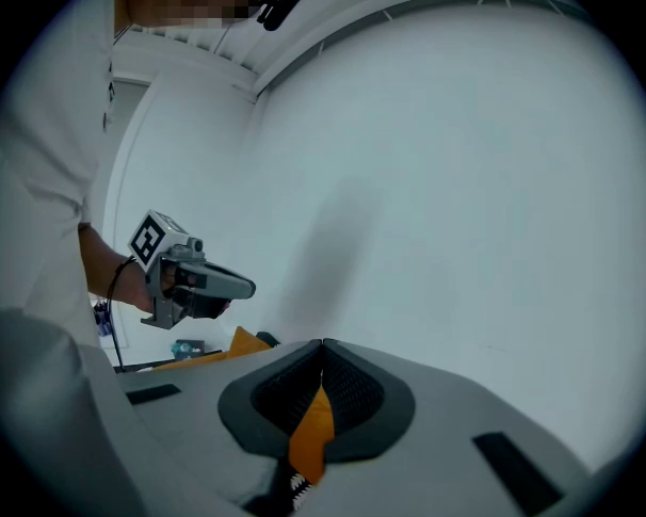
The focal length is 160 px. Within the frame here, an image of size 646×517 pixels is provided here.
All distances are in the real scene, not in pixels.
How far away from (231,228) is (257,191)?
0.491 metres

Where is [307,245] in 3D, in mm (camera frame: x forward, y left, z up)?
(735, 71, 59)

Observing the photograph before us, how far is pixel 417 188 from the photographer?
438mm

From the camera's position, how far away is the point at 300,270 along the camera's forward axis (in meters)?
0.761

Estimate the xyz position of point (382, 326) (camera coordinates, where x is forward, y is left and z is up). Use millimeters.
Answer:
(497, -197, -228)

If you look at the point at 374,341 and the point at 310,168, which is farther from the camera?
the point at 310,168

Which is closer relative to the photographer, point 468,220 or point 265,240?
point 468,220

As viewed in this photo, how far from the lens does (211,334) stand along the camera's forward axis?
4.292ft

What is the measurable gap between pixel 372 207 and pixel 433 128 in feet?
1.161

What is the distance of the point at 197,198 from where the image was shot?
3.686ft

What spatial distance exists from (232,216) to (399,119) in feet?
4.677

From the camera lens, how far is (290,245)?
0.815 meters

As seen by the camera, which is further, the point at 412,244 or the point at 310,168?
the point at 310,168

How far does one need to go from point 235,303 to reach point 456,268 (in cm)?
147.4

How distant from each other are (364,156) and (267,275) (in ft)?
2.641

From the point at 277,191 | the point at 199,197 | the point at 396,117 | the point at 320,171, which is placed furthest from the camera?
the point at 199,197

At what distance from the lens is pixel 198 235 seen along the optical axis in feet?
3.854

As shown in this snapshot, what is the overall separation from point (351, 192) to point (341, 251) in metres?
0.232

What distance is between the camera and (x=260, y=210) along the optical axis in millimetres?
1029

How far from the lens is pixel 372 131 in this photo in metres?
0.535

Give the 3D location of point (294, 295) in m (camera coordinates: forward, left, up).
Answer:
(0.782, 0.140, -0.185)

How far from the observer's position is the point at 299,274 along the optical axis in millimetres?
766

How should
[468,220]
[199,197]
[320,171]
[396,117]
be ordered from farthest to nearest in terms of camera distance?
[199,197] → [320,171] → [396,117] → [468,220]
